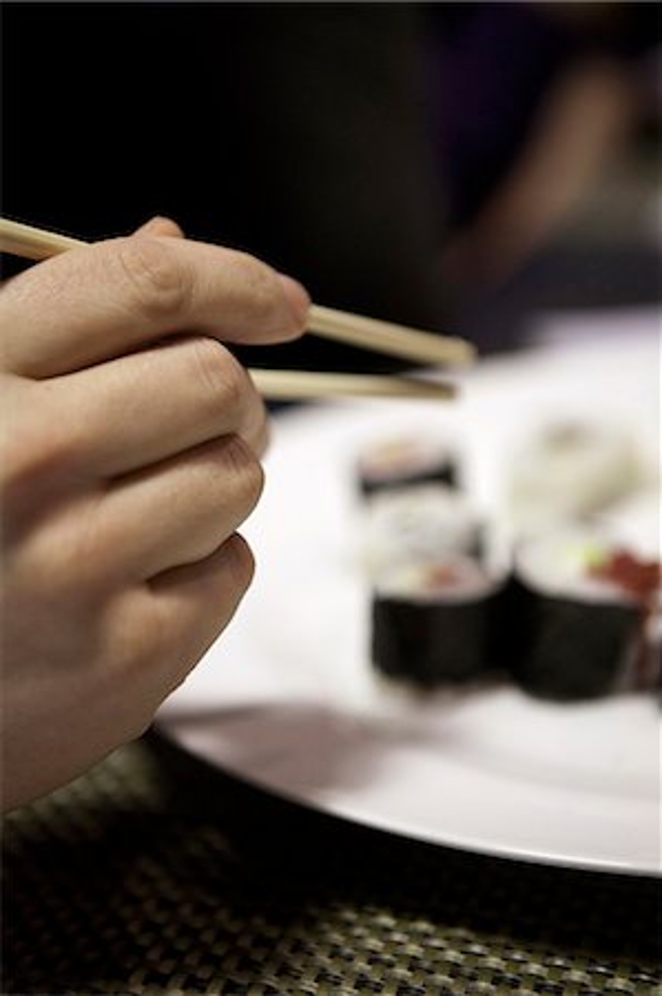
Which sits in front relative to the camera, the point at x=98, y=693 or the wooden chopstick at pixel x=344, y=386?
the point at x=98, y=693

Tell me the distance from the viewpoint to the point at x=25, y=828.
55cm

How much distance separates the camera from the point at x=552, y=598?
63cm

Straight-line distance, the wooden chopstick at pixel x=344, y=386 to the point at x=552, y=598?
13cm

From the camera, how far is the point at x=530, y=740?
58cm

